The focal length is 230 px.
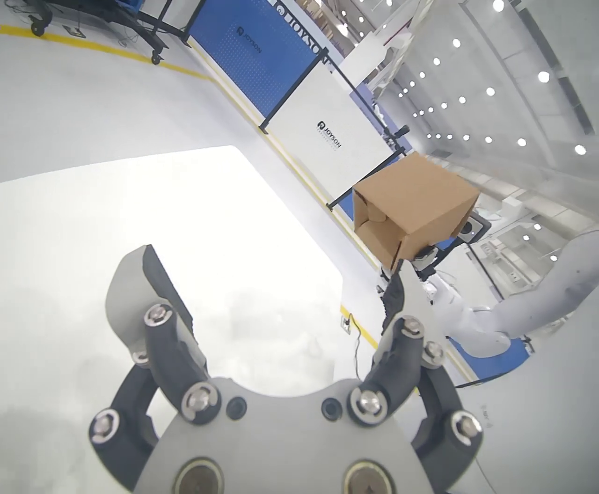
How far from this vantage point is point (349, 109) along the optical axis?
259.9cm

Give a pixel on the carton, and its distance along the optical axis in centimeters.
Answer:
(412, 206), 20.3 centimeters

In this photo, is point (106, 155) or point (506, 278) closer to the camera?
point (106, 155)

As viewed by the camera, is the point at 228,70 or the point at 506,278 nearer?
the point at 228,70

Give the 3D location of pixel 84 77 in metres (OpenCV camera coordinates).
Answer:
(-1.246, -1.065, 1.244)

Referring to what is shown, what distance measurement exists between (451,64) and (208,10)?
5287 mm

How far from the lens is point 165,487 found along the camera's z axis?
0.043 m

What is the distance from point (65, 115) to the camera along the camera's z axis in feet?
3.400

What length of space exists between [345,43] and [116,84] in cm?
510.2

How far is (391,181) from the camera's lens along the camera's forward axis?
0.223 m

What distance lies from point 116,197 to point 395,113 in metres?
7.678

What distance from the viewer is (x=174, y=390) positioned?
0.061 meters

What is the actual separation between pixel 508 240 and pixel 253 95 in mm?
6112

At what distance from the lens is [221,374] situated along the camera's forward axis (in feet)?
1.015

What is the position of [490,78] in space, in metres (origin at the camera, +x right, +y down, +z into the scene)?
(4.169, -3.530, 4.136)

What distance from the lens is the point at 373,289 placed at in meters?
2.896

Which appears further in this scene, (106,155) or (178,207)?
(106,155)

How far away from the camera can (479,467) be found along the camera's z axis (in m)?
0.310
